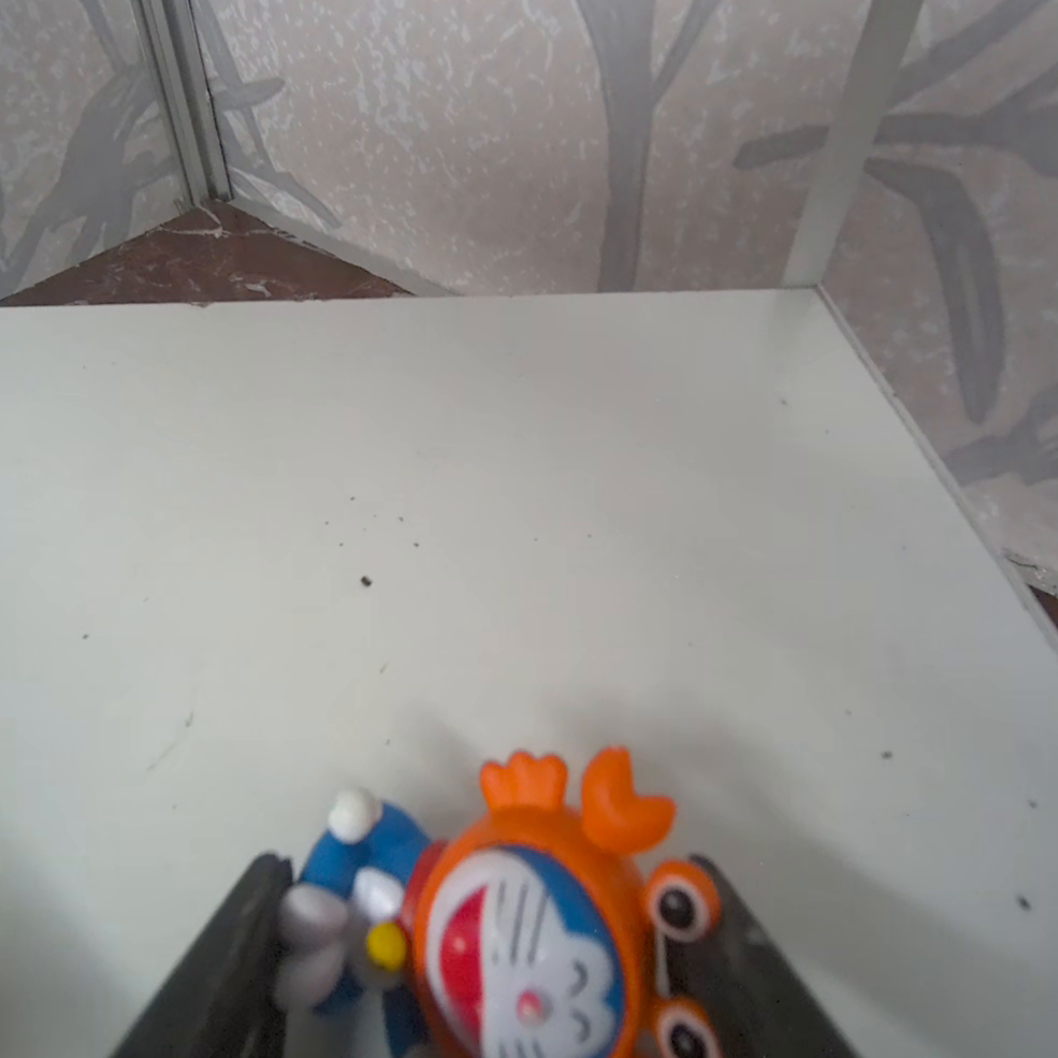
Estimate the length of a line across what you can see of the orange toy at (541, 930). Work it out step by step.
True size ≈ 3.3 cm
Edge pixels: (410, 931), (709, 929)
Apparent size = √((709 - 410)² + (931 - 929)²) = 299 px
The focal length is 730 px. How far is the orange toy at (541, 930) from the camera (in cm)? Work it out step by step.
Depth = focal length × true size / apparent size = 730 × 3.3 / 299 = 8.1 cm
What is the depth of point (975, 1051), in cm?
9.3
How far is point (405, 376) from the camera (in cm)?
18.5
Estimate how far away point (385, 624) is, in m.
0.136
